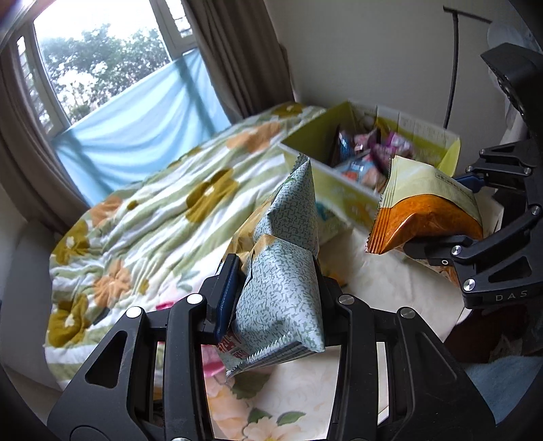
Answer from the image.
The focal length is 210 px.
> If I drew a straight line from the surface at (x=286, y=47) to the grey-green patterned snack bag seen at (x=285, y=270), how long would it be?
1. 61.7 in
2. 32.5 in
1
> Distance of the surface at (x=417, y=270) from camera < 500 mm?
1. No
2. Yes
2
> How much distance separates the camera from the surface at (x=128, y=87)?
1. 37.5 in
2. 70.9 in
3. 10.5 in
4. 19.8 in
1
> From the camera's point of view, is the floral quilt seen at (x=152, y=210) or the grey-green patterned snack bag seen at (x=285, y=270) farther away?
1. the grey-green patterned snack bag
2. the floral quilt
2
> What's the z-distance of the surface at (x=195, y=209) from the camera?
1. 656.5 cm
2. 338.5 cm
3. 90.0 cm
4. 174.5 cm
3
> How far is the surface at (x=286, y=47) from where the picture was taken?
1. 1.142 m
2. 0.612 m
1
